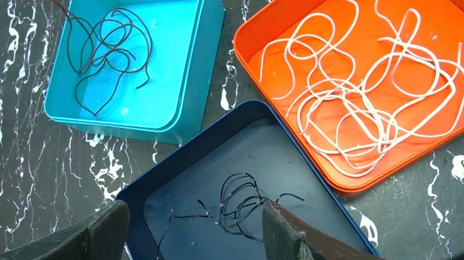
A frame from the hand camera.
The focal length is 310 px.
Query: Could you work out how far sideways the hand needs to shift to line up with the shallow square teal plastic tray at (153, 112)? A rough figure will do.
Result: 6 cm left or so.
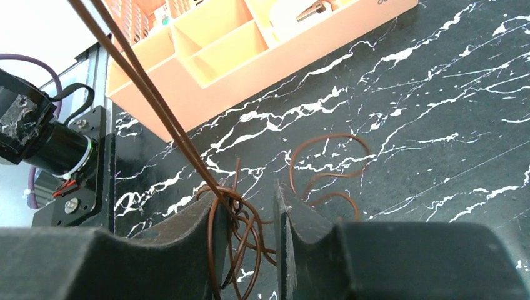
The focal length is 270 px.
Query: Could you work out how far sideways the hand needs to shift to line up with the peach organizer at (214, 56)? A rough figure will do.
Result: 4 cm left or so.
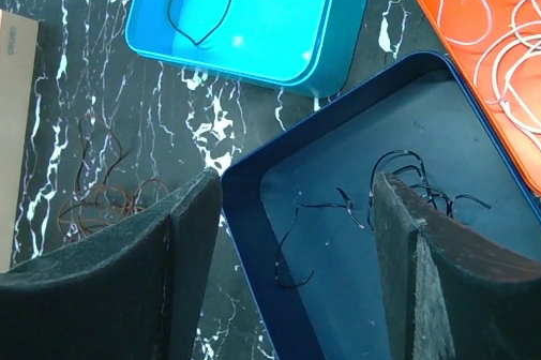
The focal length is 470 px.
Query: Could you work out how far sideways the hand needs to shift to line up with the navy tray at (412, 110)? A rough figure will do.
Result: 8 cm right or so.
